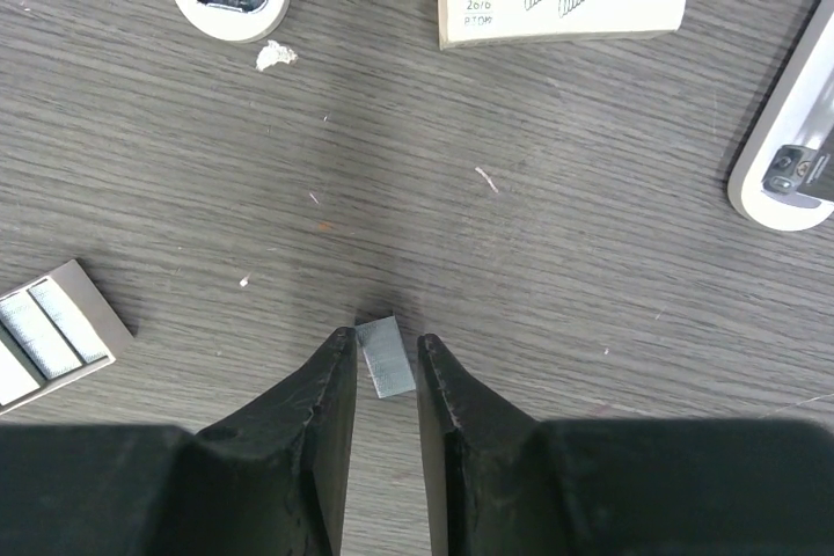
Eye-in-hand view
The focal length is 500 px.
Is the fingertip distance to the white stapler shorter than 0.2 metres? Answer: yes
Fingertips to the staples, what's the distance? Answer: roughly 0.008 metres
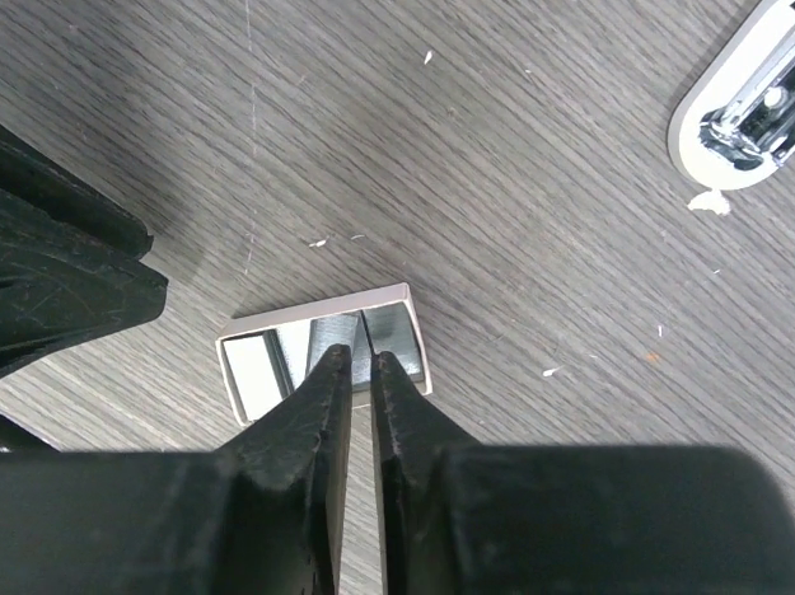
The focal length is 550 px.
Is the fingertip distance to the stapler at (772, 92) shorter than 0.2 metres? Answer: yes
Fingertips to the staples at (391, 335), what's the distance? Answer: roughly 0.012 metres
